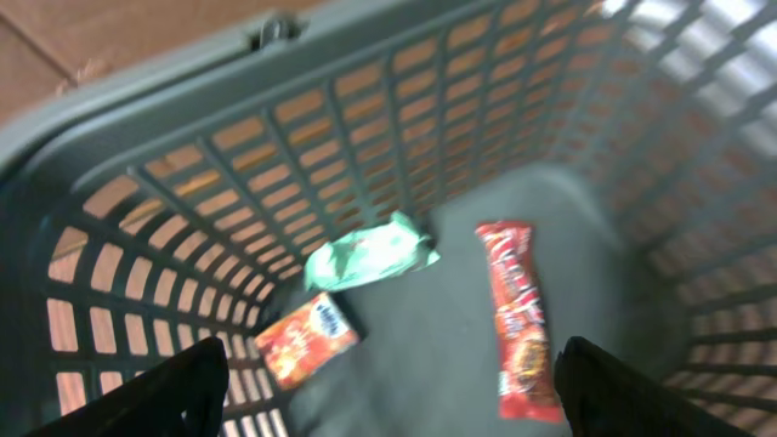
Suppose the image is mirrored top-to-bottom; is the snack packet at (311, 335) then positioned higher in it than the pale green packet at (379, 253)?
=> yes
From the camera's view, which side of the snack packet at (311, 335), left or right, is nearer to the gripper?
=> right
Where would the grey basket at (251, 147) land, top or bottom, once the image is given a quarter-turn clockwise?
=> top
